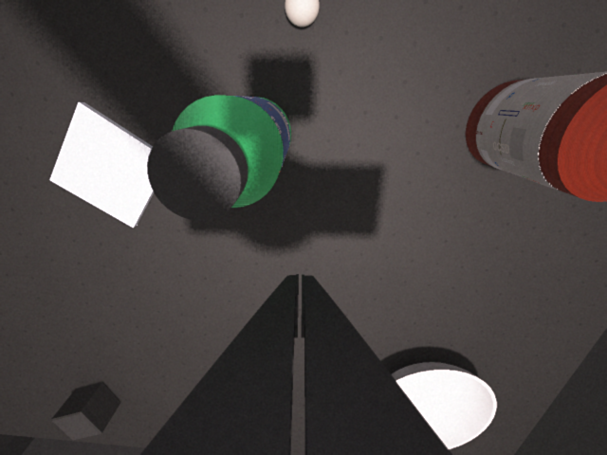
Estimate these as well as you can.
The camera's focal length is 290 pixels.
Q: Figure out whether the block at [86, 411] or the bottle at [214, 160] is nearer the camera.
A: the bottle
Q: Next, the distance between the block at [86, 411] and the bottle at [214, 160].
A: 350 mm
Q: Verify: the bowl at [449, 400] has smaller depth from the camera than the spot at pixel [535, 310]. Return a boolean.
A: false
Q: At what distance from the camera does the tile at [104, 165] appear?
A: 218 mm
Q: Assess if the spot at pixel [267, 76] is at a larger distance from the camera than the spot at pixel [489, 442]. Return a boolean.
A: false
